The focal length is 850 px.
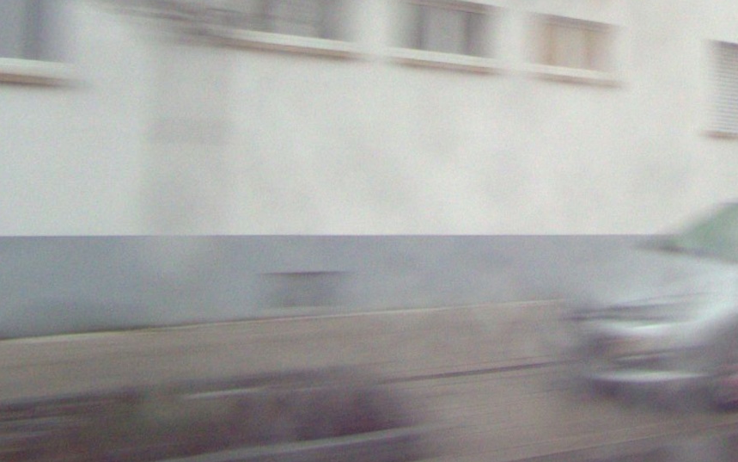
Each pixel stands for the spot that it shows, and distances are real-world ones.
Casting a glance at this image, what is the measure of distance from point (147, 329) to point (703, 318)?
5.36 m

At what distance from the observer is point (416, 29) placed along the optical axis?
12.0 meters

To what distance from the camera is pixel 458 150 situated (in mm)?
9998

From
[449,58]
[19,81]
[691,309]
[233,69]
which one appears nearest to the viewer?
[691,309]

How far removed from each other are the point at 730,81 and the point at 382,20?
536 cm

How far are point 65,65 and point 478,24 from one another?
176 inches

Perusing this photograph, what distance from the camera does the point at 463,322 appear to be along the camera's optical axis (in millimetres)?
9955

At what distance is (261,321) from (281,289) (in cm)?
40

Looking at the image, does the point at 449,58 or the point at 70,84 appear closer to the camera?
the point at 70,84

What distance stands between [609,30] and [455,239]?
3.41 metres

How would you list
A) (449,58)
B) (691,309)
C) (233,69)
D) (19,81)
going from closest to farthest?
1. (691,309)
2. (19,81)
3. (233,69)
4. (449,58)

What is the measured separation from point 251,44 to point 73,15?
5.28 feet

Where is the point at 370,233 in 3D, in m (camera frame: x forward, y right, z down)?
(9.69, 0.05, 0.03)

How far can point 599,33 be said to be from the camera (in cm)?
1073

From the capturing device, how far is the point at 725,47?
11.4 m

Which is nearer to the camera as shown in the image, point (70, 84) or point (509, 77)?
point (70, 84)

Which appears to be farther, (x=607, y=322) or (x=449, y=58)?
(x=449, y=58)

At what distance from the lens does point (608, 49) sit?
420 inches

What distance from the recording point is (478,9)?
10151 mm

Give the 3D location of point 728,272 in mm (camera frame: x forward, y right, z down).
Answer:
(5672, 2539, 300)

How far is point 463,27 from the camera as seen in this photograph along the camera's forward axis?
10.7 meters

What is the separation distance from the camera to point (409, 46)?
12039 mm

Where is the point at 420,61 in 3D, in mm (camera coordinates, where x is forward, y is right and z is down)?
(9766, 599, -1868)
